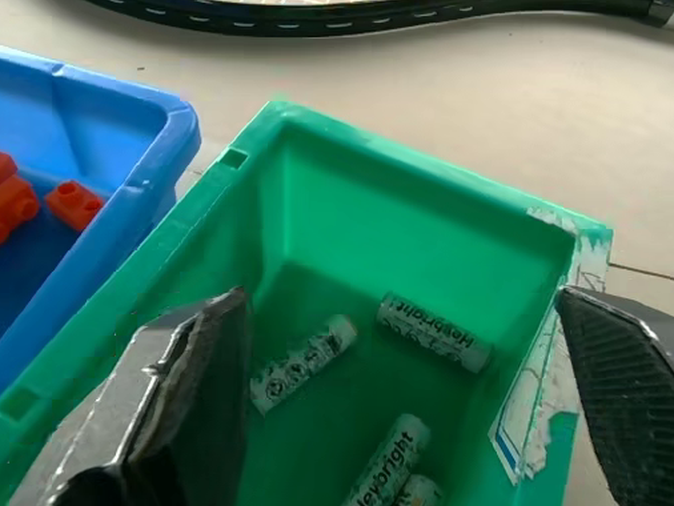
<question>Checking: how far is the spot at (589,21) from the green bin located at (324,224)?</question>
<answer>31.0 cm</answer>
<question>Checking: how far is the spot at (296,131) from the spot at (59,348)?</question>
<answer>9.9 cm</answer>
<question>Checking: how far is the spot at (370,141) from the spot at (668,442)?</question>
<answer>13.1 cm</answer>
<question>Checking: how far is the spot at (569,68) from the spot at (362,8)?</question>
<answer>14.3 cm</answer>
